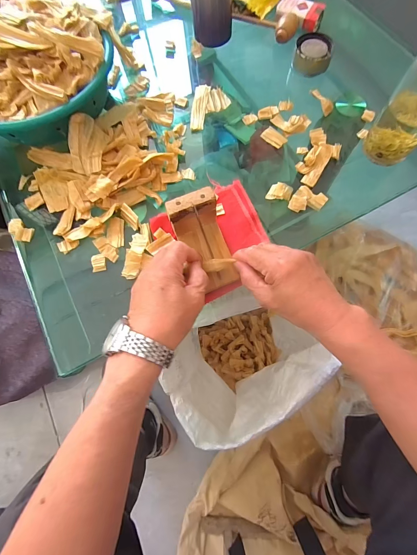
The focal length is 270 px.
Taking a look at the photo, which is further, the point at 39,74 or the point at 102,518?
the point at 39,74

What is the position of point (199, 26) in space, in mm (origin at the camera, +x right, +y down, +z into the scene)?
(-16, -467, 473)

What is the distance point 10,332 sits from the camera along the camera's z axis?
61.0 centimetres

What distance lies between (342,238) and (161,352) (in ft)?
2.221

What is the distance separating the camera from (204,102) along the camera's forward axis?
45.1 cm

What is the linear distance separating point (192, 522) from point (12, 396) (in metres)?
0.500

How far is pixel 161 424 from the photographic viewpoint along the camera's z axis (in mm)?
638

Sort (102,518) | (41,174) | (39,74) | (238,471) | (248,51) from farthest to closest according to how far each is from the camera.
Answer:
1. (248,51)
2. (238,471)
3. (41,174)
4. (39,74)
5. (102,518)

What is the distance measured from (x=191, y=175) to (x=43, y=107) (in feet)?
0.739

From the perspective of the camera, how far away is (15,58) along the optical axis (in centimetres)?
37.3

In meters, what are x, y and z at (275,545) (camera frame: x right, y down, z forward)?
(0.154, 0.608, 0.623)

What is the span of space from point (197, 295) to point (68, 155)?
1.057 feet

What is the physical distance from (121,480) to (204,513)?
53.9 cm

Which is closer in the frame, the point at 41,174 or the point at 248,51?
the point at 41,174

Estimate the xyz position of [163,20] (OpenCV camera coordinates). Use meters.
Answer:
(-0.108, -0.623, 0.619)

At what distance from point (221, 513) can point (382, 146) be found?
2.744ft

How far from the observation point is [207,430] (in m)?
0.468

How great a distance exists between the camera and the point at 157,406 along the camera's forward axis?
674 millimetres

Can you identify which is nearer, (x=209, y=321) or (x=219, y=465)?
(x=209, y=321)

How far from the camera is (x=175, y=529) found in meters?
0.666

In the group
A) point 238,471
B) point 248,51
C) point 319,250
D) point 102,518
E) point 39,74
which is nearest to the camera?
point 102,518

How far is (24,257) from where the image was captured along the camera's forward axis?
41.4cm

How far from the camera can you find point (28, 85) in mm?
367
